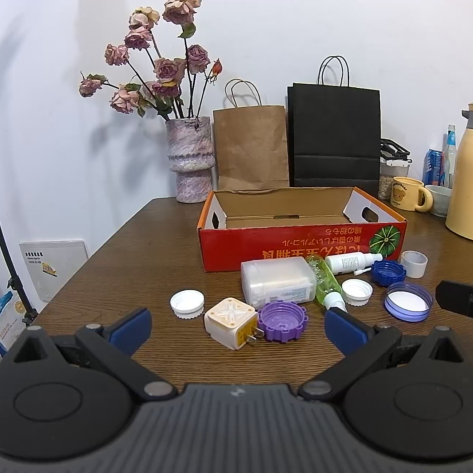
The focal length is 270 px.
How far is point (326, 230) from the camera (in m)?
0.379
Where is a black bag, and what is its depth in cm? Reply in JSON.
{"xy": [334, 135], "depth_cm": 66.2}
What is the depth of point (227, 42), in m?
0.655
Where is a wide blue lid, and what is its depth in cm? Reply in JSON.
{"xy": [408, 301], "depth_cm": 30.5}
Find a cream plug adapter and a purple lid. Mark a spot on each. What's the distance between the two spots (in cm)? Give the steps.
Cream plug adapter: at (230, 322), depth ≈ 25.9 cm
Purple lid: at (282, 321), depth ≈ 28.1 cm
Gap across the image ≈ 5.5 cm
Depth gap = 28.1 - 25.9 = 2.2 cm
Straight-line distance = sqrt(gap across the image^2 + depth gap^2) = sqrt(5.5^2 + 2.2^2) = 5.9 cm
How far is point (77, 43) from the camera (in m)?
0.636
